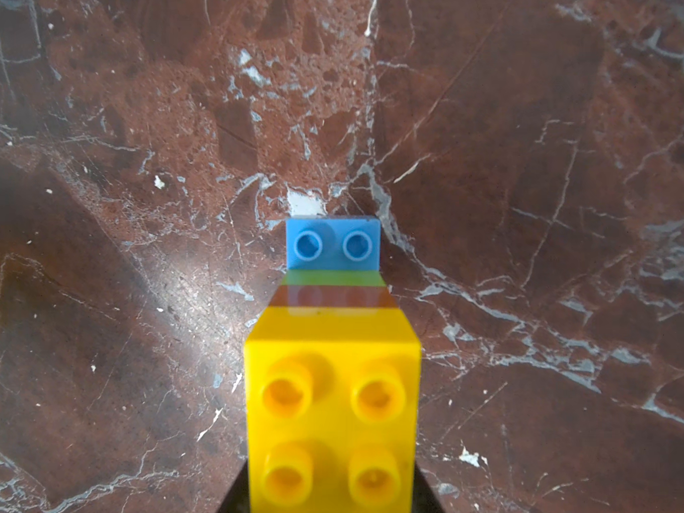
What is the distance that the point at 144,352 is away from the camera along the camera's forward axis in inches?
7.55

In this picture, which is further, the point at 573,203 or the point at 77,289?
the point at 77,289

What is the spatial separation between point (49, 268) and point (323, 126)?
0.570ft

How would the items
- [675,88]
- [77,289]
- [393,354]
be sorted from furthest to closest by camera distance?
1. [77,289]
2. [675,88]
3. [393,354]

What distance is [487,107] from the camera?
160 mm

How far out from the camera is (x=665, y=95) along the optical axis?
15.4 centimetres

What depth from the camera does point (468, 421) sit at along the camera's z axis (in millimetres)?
184

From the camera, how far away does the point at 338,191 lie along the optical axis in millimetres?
170

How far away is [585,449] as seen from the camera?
182 millimetres

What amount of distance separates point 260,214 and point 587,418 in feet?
0.644

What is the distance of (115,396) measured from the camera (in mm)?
198

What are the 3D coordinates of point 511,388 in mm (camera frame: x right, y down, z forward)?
(88, 65, 180)

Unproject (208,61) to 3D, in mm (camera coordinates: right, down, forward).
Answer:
(-65, -88, 165)

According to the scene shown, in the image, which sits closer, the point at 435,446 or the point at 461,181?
the point at 461,181

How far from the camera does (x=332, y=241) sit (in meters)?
0.117

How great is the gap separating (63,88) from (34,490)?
23.9cm

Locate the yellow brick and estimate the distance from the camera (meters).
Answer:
[333, 381], 0.060 meters

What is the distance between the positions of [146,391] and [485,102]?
233 millimetres
